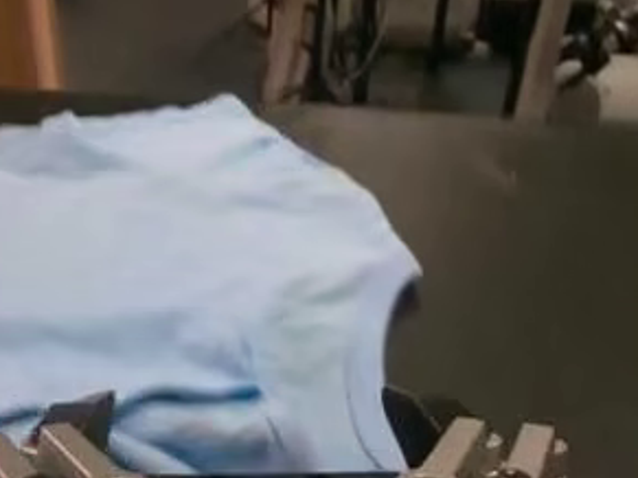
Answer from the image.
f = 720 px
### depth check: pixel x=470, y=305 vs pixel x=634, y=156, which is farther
pixel x=634, y=156

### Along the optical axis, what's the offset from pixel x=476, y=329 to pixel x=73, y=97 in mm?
225

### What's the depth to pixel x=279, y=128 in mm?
559

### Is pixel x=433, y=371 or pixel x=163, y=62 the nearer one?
pixel x=433, y=371

